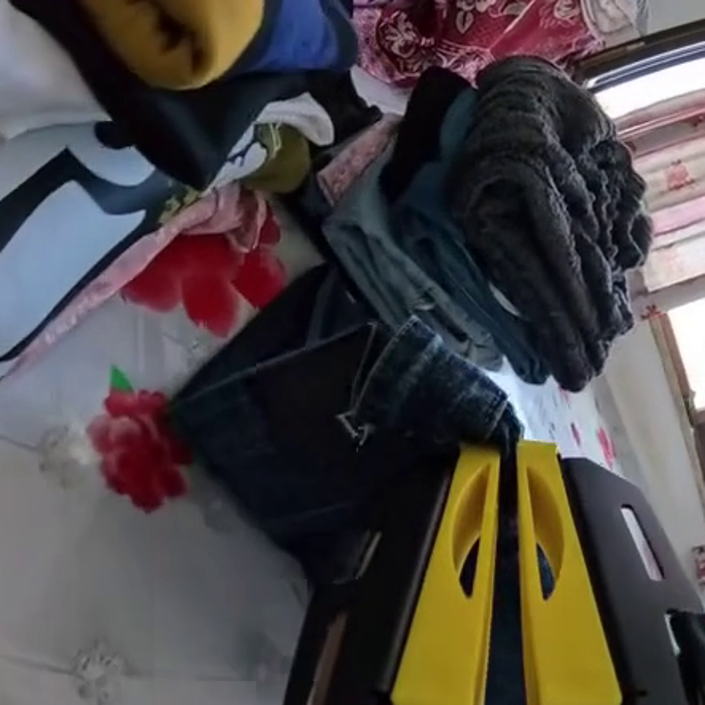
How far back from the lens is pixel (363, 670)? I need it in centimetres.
Roughly 6.0 cm from the viewpoint.

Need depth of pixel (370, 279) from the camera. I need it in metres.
Roughly 0.533 m from the viewpoint.

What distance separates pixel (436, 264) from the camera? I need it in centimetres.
Roughly 52.2 cm.

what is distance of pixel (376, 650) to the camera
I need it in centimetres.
Somewhere near 6.3 cm.

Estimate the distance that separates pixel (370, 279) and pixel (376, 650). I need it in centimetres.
My estimate is 48.8 cm.

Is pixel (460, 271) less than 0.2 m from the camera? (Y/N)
N

